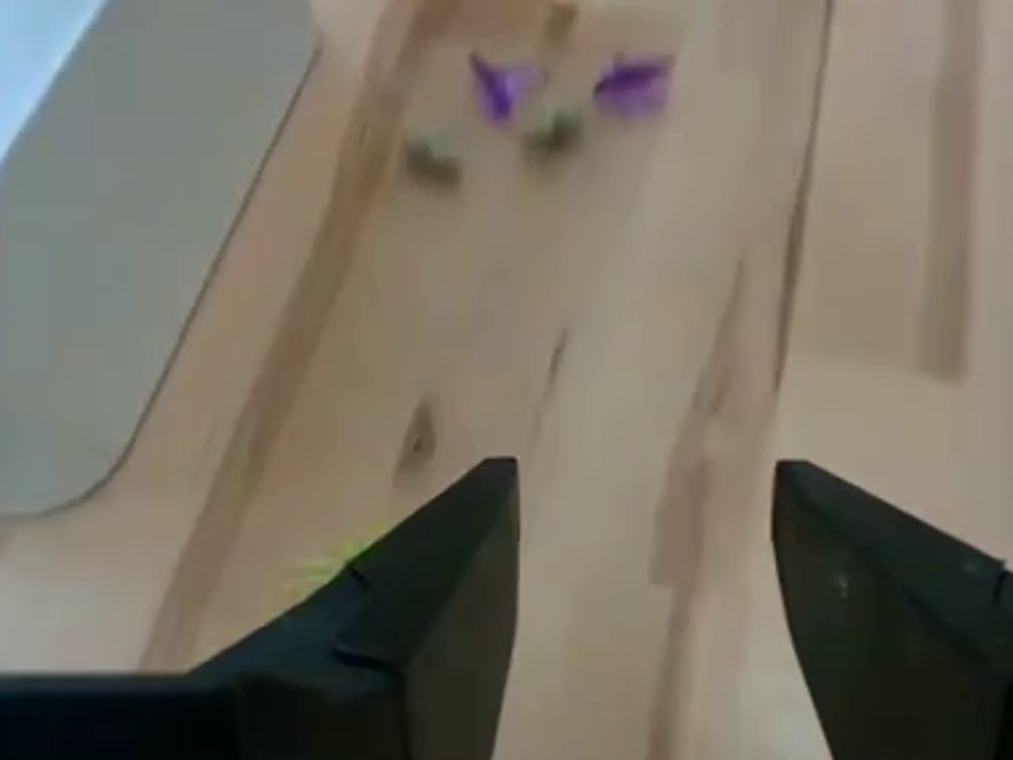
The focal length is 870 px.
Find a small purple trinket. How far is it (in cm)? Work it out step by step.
Location: (630, 94)
Edge pixels: (595, 85), (667, 85)
Span in pixels = 667 - 595 = 72 px
Physical span ≈ 2.2 cm
Depth = focal length · physical span / span in pixels = 870 · 2.2 / 72 = 26.6 cm
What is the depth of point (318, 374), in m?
0.223
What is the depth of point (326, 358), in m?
0.226
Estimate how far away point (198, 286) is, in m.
0.234
